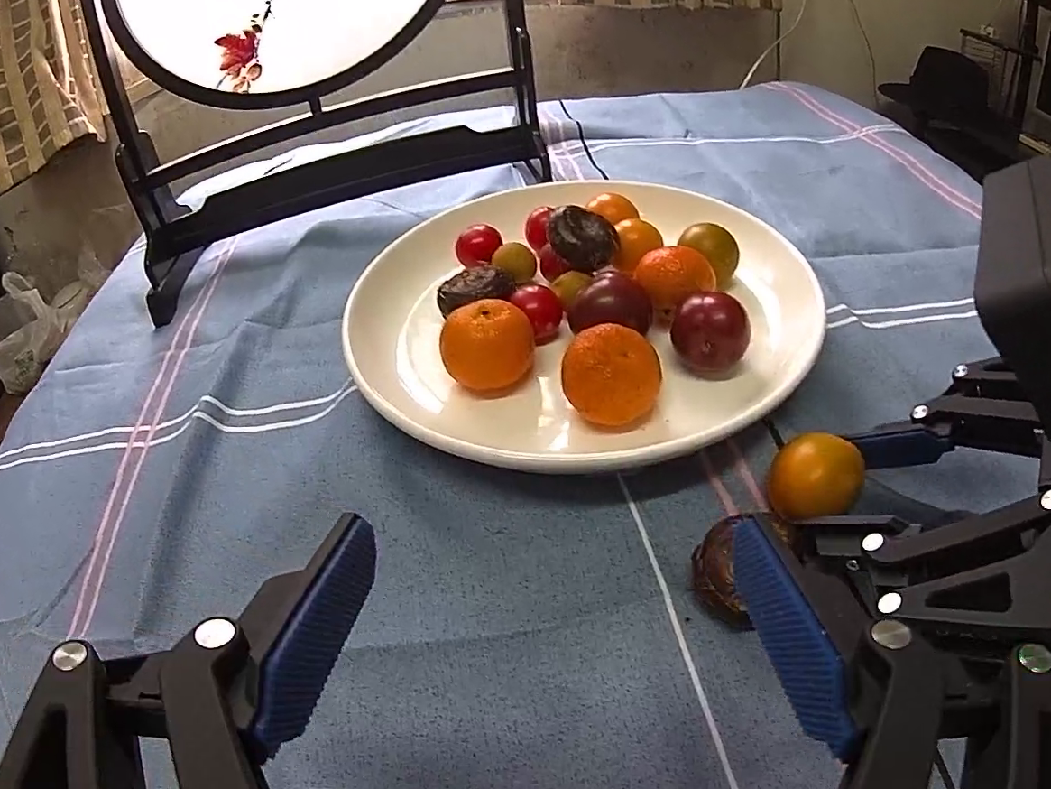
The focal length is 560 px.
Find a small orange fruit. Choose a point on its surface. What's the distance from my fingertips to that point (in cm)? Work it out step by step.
Where the fingertips would meet: pixel (551, 523), depth ≈ 13.1 cm
Small orange fruit: pixel (607, 366), depth ≈ 22.7 cm
Ahead = object depth - fingertip depth = 22.7 - 13.1 = 9.6 cm
Right of the fingertips ≈ 2.3 cm
Down from the fingertips ≈ -4.0 cm
Distance = sqrt(ahead^2 + right^2 + down^2) = sqrt(9.6^2 + 2.3^2 + (-4.0)^2) = 10.7 cm
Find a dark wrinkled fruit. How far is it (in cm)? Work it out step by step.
Location: (577, 235)
Edges: (554, 212), (609, 262)
Span in pixels = sqrt((609 - 554)^2 + (262 - 212)^2) = 74 px
Real span ≈ 4.1 cm
Depth = focal length * real span / span in pixels = 560 * 4.1 / 74 = 31.0 cm
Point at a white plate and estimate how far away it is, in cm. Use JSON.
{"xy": [391, 317], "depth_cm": 30.3}
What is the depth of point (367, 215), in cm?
45.2
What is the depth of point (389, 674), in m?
0.172
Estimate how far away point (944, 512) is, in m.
0.192
